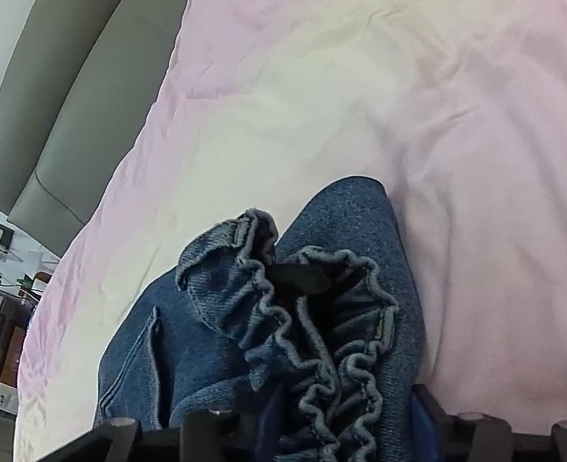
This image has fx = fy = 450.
Which is further off, the spot at pixel (442, 130) or the spot at pixel (465, 387)?
I'd go with the spot at pixel (442, 130).
Please tell me the depth of the spot at pixel (279, 53) as seen from the camera.
The depth is 16.2 inches.
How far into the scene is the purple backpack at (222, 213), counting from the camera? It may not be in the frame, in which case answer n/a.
n/a
